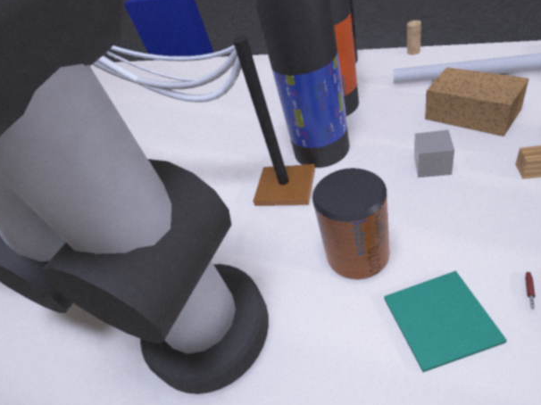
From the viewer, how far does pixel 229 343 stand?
15.14 inches

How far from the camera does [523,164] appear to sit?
1.535 ft

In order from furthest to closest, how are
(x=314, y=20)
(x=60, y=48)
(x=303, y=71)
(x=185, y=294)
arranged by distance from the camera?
(x=303, y=71) > (x=314, y=20) > (x=185, y=294) > (x=60, y=48)

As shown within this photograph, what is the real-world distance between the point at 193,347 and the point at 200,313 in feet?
0.171

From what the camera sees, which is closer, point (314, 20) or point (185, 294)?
point (185, 294)

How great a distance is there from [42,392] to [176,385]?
0.590 feet

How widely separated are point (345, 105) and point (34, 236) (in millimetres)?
488

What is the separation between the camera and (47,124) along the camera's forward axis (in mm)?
204

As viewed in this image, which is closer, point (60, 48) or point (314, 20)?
point (60, 48)

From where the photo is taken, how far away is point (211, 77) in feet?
1.472

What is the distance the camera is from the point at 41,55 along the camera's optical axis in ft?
0.606

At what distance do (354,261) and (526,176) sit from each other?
0.252m

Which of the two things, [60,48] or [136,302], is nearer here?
[60,48]

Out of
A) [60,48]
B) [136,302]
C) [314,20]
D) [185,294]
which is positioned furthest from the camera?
[314,20]

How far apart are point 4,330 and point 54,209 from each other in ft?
1.297

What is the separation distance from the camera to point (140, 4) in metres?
2.038

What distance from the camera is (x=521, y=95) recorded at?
52.4 centimetres

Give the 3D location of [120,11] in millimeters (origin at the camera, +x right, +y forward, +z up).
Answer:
(-86, 223, 110)

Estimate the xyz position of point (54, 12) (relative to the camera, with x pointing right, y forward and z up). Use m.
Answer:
(-0.103, 0.184, 0.090)

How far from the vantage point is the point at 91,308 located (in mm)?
318

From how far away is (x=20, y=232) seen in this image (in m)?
0.317

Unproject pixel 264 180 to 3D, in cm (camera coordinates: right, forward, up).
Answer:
(-0.8, 57.0, 3.2)

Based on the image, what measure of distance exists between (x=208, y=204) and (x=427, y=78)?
508 millimetres
